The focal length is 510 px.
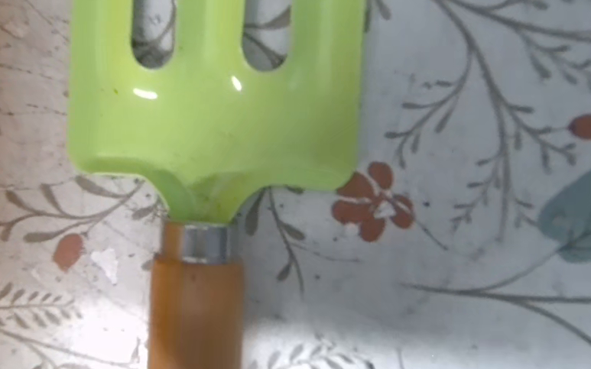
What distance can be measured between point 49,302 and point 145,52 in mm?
72

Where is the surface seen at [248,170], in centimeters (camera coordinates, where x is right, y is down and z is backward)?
(-1.3, -0.3, -13.0)

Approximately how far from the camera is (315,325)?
0.14m

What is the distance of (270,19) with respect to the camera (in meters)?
0.13

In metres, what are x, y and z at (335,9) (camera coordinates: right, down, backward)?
(0.008, -0.039, -0.126)

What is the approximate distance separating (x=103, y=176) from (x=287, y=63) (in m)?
0.06

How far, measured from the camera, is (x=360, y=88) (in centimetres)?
13.4

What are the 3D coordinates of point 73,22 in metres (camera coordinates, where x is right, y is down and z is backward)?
(-0.057, -0.039, -0.121)

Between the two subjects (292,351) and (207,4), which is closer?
(207,4)

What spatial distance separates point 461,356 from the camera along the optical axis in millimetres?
145

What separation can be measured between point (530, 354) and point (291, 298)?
5.8cm

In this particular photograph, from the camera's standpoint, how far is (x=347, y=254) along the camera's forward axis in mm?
140

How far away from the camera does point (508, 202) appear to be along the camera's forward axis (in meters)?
0.14

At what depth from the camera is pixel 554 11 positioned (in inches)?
5.29

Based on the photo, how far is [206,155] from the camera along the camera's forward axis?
12.8 cm

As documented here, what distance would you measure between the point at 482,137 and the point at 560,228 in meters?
0.03

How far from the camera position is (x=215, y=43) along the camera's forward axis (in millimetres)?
124

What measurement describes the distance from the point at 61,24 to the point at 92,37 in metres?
0.01
